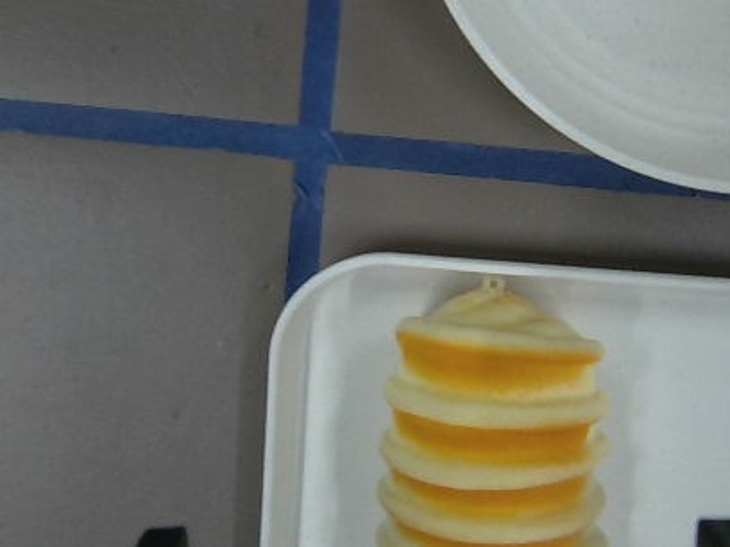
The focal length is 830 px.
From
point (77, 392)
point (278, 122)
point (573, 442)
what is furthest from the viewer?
point (77, 392)

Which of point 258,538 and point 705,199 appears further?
point 258,538

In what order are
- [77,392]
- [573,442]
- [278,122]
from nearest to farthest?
[573,442] < [278,122] < [77,392]

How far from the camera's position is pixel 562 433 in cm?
22.4

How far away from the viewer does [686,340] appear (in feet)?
0.836

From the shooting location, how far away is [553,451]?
223 millimetres

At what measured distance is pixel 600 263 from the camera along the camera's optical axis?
0.253 m

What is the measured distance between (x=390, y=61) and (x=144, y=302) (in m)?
0.107

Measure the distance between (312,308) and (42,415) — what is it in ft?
0.321

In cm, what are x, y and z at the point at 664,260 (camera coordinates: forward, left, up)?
(25.1, -9.1, 0.4)

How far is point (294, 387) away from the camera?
26.2 cm

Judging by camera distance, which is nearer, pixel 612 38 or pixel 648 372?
pixel 612 38

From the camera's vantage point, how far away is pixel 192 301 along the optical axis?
0.860 feet

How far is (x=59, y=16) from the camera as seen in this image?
0.798 feet

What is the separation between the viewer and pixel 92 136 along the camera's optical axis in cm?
25.1

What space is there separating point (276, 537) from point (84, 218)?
11.7 cm

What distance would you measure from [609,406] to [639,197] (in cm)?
6.6

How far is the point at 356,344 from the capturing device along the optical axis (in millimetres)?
261

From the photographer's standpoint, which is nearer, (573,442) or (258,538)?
(573,442)

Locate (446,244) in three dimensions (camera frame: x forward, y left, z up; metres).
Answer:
(0.254, -0.025, 0.009)

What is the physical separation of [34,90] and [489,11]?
13.6 cm

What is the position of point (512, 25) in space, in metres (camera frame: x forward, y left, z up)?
(0.222, -0.040, 0.067)

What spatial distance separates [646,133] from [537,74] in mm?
35
